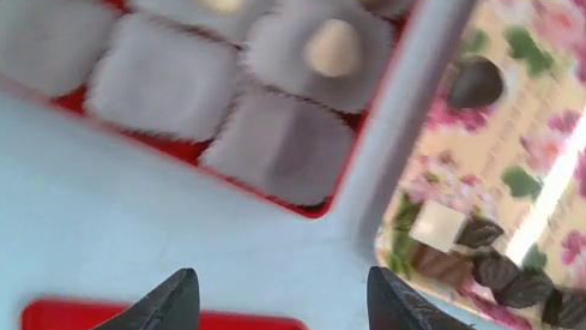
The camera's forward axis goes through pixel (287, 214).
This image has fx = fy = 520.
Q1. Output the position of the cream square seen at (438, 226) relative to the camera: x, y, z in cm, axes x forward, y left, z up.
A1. 32.6, -9.5, -0.7

